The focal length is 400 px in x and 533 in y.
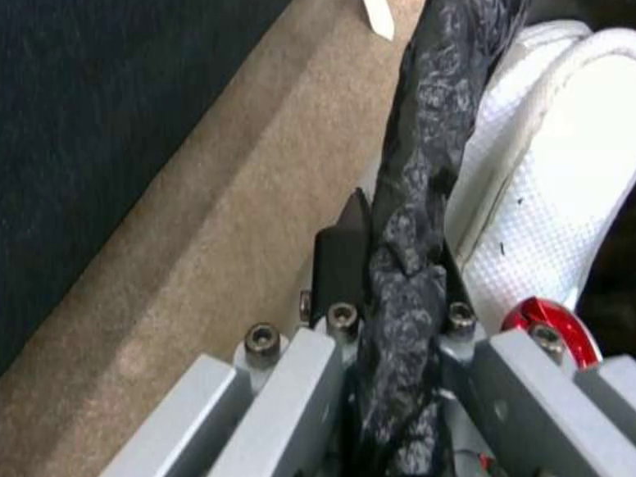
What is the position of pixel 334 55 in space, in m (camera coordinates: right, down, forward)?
(0.025, -0.202, 0.583)

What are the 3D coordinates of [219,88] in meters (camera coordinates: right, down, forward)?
(-0.064, -0.073, 0.263)

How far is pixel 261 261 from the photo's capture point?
1.477ft

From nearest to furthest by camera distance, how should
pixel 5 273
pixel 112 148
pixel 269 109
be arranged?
pixel 5 273
pixel 112 148
pixel 269 109

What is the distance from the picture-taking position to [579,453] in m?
0.062

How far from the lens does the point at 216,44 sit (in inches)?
9.01

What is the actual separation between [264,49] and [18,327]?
0.433 meters

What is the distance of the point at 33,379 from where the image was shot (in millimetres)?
359

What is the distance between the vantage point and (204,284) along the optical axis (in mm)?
425

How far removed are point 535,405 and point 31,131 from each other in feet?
0.521

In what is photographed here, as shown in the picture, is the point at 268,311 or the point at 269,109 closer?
the point at 268,311

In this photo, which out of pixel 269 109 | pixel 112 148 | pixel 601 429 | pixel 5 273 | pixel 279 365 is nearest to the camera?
pixel 601 429

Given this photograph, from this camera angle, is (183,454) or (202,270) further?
(202,270)

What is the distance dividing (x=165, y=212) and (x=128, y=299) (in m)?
0.079

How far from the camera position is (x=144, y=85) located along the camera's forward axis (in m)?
0.183

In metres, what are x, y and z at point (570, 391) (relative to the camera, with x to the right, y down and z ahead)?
(0.046, 0.021, 0.072)

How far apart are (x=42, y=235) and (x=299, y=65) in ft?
1.440

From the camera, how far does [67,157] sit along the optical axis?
159 millimetres

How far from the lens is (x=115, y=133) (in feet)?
0.591

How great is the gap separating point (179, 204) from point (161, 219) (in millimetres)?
22

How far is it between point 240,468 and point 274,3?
0.890ft

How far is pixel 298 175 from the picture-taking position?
499 mm
